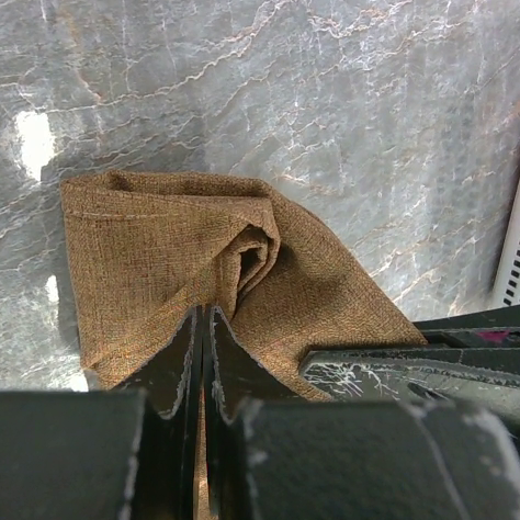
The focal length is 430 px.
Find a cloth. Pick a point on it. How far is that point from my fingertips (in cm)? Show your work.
Where the fingertips would meet: at (203, 317), depth ≈ 14.9 cm
Cloth: at (161, 245), depth ≈ 14.8 cm
Ahead = object depth - fingertip depth = 14.8 - 14.9 = -0.1 cm
Right of the fingertips ≈ -1.4 cm
Down from the fingertips ≈ -2.5 cm
Total distance = √(ahead² + right² + down²) = √((-0.1)² + (-1.4)² + (-2.5)²) = 2.9 cm
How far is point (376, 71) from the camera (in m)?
0.209
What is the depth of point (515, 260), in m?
0.369
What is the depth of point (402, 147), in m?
0.245
